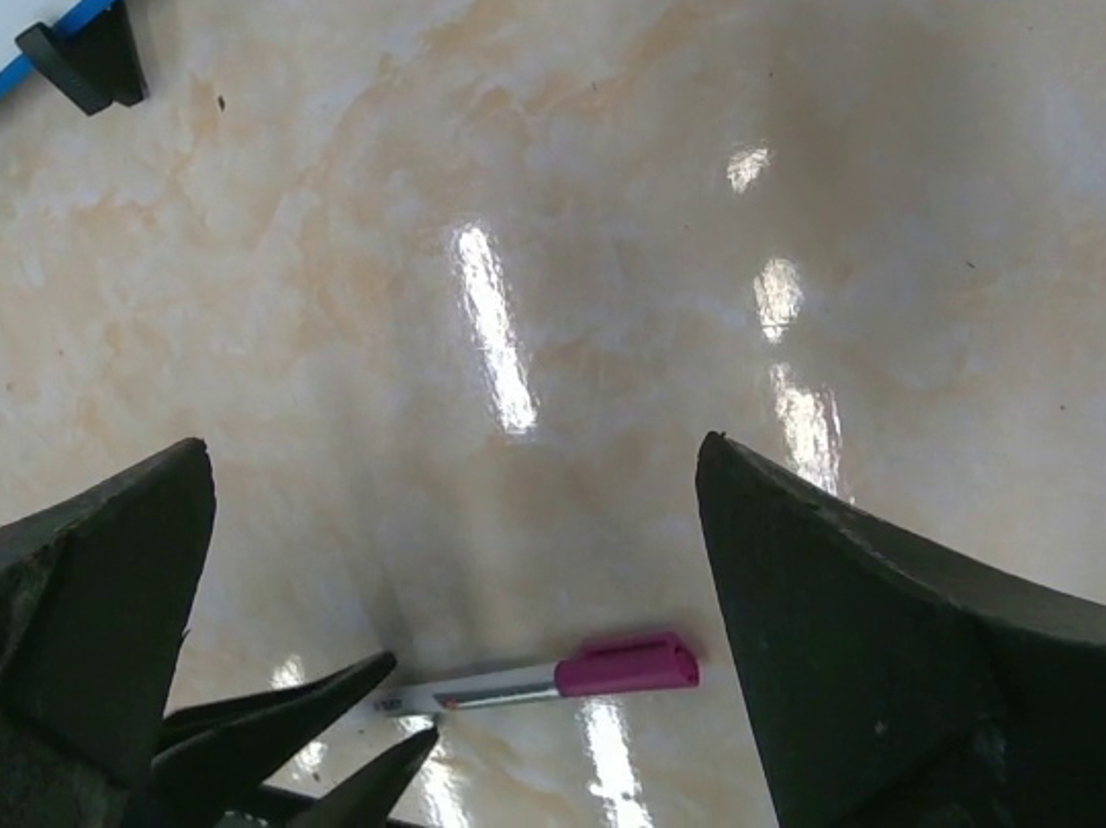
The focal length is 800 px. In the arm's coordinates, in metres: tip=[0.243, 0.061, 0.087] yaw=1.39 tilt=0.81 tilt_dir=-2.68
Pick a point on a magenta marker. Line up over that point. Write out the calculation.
Magenta marker: pixel (653, 663)
Where the gripper would land: (616, 360)
Gap right in the image ~ 0.018 m
Gap up in the image ~ -0.082 m
Image right, in the arm's axes = (cos(yaw), sin(yaw)) = (cos(1.39), sin(1.39)) = (0.180, 0.984)
Image up, in the arm's axes = (-sin(yaw), cos(yaw)) = (-0.984, 0.180)
Move = gap right * image right + gap up * image up = 0.018 * (0.180, 0.984) + (-0.082) * (-0.984, 0.180) = (0.084, 0.003) m
New position = tip + move = (0.243, 0.061) + (0.084, 0.003) = (0.327, 0.064) m
Distance to move = sqrt(0.084**2 + 0.003**2) = 0.084 m
Already lined up (within 0.02 m)? 0.084 >= 0.02, so no
